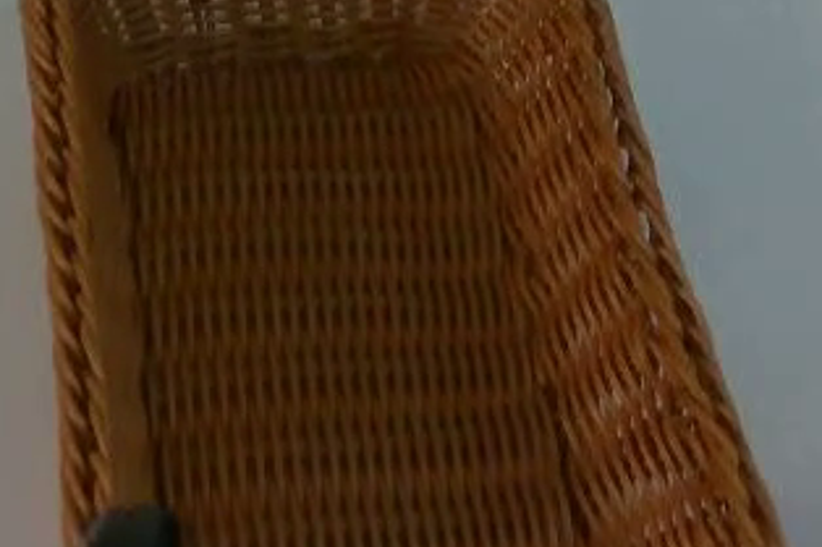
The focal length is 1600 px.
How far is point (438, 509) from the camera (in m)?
0.464
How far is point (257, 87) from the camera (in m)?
0.553
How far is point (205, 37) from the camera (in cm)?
55.0
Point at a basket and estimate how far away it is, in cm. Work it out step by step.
Location: (380, 325)
Edges: (56, 366), (698, 313)
Span in pixels = √((698 − 56)² + (366 − 313)²) = 644 px
Actual span ≈ 18.3 cm
Distance from the camera = focal length × actual span / span in pixels = 1600 × 18.3 / 644 = 45.5 cm
